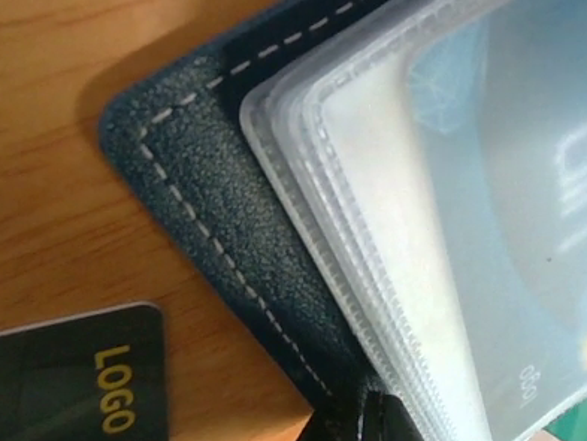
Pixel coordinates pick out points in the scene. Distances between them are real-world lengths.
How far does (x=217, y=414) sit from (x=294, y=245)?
3.3 cm

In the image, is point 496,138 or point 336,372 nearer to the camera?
point 496,138

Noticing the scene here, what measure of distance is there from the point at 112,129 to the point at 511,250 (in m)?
0.053

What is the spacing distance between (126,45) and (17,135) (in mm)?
13

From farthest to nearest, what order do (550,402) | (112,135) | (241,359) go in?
(550,402) > (241,359) > (112,135)

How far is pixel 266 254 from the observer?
71 mm

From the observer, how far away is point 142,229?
0.067m

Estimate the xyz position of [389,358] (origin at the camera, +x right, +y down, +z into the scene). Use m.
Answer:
(0.014, 0.019, 0.081)

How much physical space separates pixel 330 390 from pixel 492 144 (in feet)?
0.151

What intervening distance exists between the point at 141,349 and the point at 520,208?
0.169 ft

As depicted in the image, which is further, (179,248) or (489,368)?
(489,368)

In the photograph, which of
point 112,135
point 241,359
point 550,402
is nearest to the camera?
point 112,135

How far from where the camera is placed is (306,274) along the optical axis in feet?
0.244

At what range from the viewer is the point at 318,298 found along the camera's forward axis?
0.254 feet

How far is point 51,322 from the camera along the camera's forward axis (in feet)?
0.222

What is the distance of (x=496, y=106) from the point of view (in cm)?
6.3

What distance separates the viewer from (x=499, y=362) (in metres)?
0.092

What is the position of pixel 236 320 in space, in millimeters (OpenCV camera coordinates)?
(-7, 14, 80)

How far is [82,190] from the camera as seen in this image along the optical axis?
0.061 m

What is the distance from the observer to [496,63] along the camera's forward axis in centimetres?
6.0

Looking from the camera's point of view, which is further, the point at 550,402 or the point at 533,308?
the point at 550,402

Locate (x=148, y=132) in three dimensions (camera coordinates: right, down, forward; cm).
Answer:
(-1.4, -0.9, 5.8)
